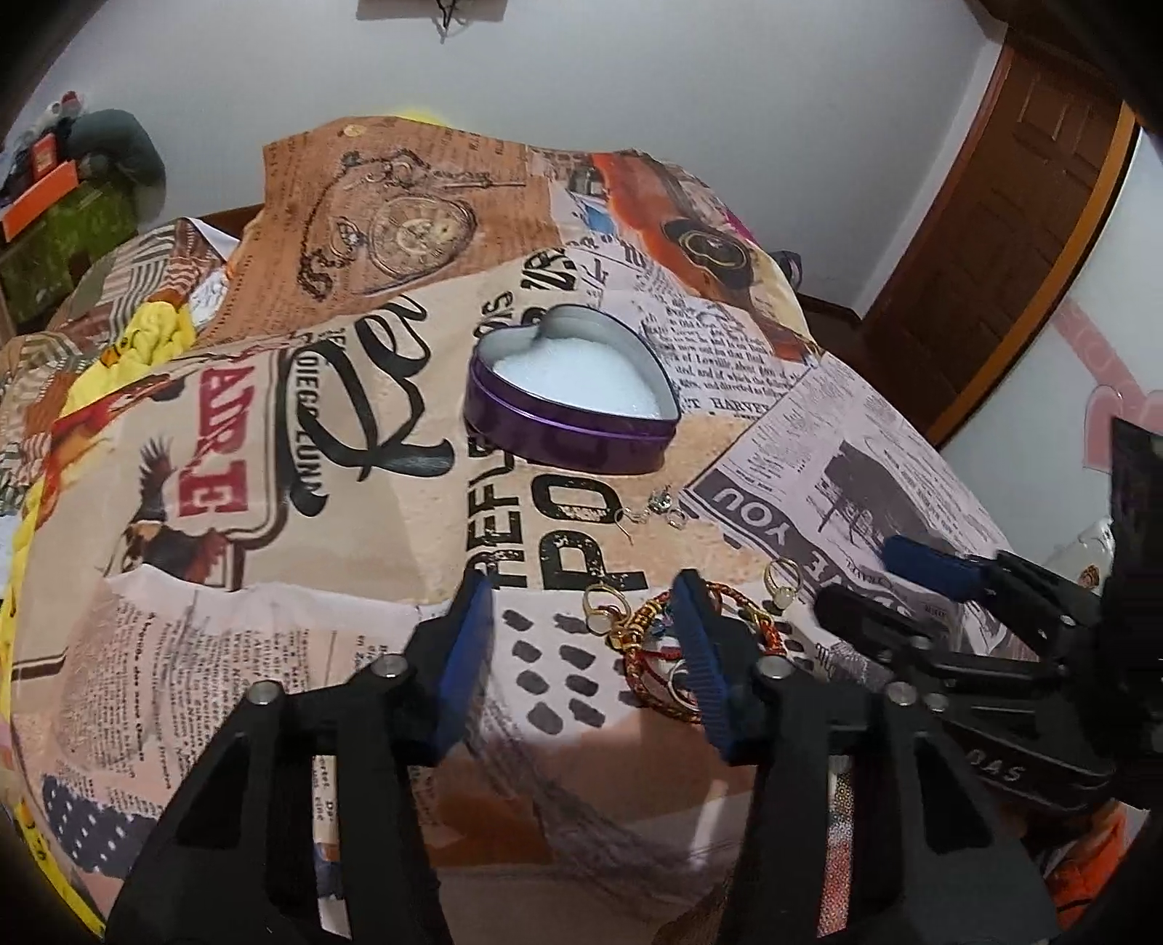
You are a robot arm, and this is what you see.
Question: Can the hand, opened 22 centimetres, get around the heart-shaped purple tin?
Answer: Yes.

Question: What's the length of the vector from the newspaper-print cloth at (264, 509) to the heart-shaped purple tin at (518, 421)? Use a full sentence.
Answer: The estimated distance from the heart-shaped purple tin at (518, 421) to the newspaper-print cloth at (264, 509) is 12.9 centimetres.

